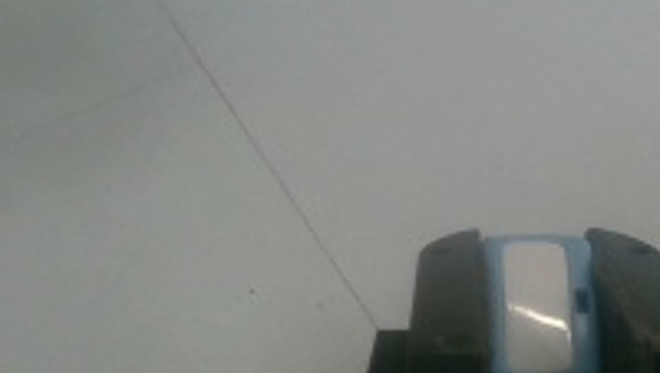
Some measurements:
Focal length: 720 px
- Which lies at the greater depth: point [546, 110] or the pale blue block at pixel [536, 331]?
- Point [546, 110]
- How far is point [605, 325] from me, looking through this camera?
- 8.0 centimetres
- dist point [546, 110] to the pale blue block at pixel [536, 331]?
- 11.9 centimetres
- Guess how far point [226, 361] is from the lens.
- 16.1 centimetres
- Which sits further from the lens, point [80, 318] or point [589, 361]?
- Point [80, 318]
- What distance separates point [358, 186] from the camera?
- 18.6 centimetres
